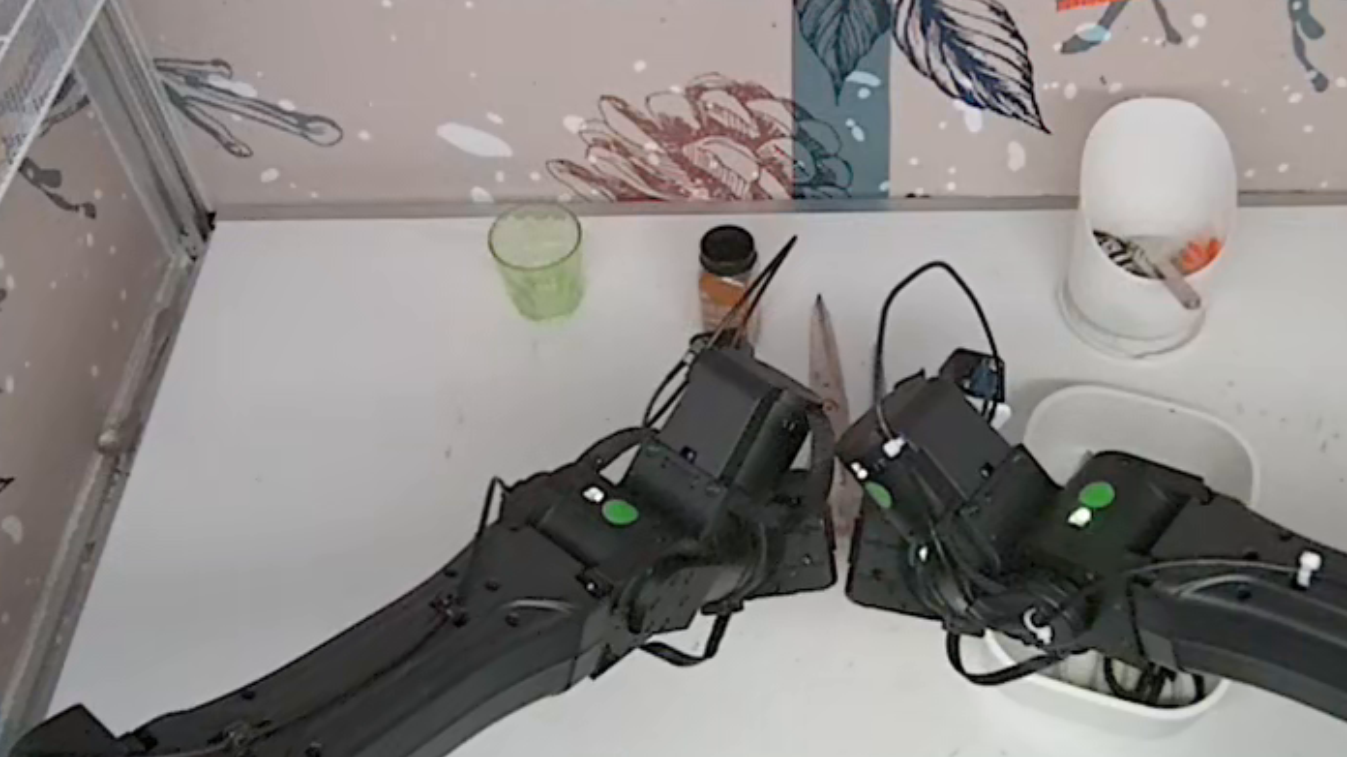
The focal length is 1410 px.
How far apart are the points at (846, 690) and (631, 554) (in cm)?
40.5
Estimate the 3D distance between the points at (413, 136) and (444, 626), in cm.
77.6
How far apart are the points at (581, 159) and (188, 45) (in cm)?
33.3
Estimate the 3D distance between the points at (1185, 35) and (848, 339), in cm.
38.4
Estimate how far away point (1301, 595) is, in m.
0.54
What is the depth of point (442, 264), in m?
1.22
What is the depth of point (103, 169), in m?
1.17
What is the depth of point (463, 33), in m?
1.15
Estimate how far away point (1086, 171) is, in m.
1.05
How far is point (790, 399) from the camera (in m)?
0.66
